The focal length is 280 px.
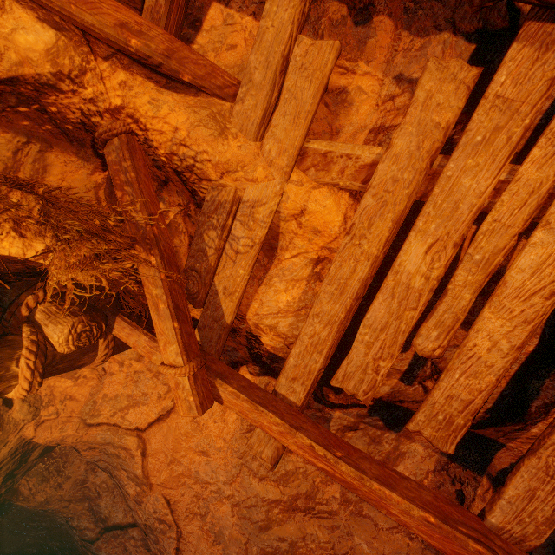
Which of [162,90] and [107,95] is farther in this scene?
[162,90]

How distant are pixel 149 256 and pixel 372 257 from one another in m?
1.32

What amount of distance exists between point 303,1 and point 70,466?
4.84 m

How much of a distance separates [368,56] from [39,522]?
20.7ft

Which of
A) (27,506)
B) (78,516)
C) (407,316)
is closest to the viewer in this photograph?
(407,316)

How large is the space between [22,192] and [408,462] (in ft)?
10.9

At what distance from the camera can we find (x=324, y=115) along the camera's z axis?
1.81m

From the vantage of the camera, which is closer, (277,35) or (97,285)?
(277,35)

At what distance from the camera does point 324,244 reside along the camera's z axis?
5.93 ft

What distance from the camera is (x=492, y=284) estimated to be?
1750 mm

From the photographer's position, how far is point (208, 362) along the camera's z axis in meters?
1.94

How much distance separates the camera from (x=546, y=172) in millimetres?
1265

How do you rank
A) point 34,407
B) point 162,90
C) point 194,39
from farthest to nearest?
point 34,407
point 194,39
point 162,90

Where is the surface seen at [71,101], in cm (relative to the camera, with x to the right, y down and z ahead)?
(-120, -103, 161)

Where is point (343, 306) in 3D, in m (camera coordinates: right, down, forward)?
(0.39, 0.17, 1.65)

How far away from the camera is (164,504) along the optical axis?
2691mm

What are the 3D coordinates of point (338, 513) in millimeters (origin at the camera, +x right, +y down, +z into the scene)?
(510, 1973, 2316)

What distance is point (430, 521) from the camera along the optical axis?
1436 mm

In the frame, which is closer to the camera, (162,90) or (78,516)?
(162,90)

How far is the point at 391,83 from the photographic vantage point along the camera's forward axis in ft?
5.54

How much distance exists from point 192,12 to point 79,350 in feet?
8.16

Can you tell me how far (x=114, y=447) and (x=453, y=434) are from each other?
3.00 metres

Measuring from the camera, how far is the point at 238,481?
2.47 meters
